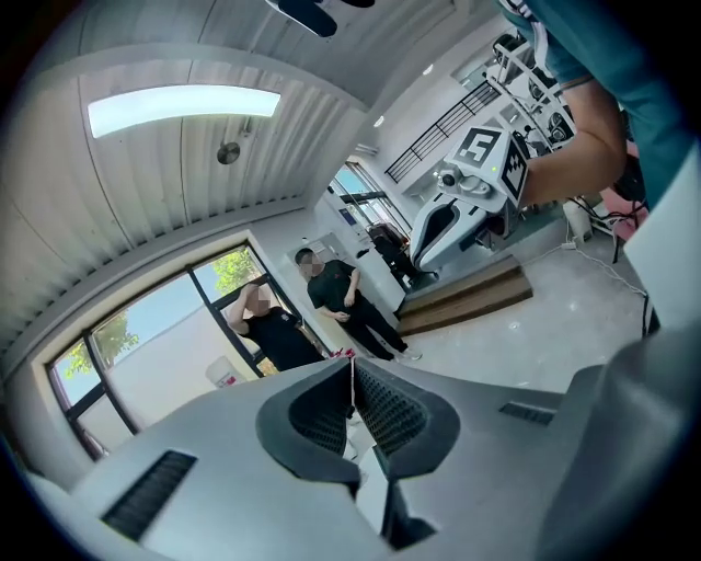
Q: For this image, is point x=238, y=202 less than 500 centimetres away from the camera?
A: Yes
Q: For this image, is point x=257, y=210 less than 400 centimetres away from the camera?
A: Yes
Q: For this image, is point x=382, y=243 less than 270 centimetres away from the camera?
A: No
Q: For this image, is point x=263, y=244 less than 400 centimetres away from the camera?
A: Yes
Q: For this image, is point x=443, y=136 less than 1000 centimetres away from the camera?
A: Yes
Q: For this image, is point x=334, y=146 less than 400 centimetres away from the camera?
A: Yes
